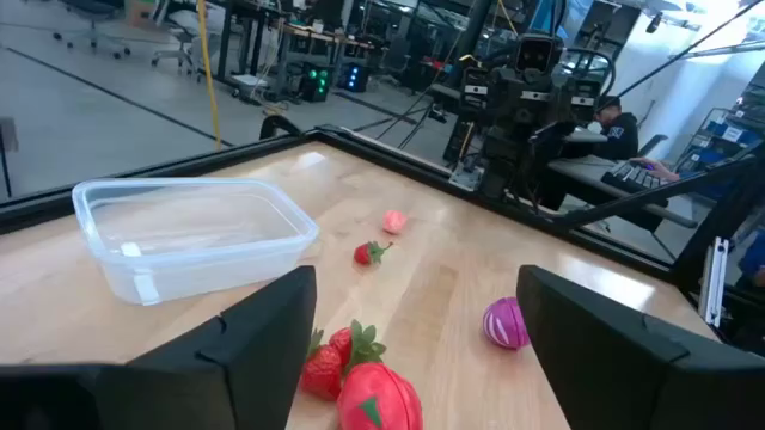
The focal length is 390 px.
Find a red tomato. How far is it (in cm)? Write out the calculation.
Position in the image: (378, 401)
Edge pixels: (340, 396), (417, 396)
Apparent size = 417 − 340 = 77 px
True size ≈ 4.6 cm
Distance from the camera = focal length × true size / apparent size = 390 × 4.6 / 77 = 23.3 cm
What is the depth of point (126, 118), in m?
2.572
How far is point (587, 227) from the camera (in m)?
0.761
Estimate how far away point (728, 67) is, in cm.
349.0
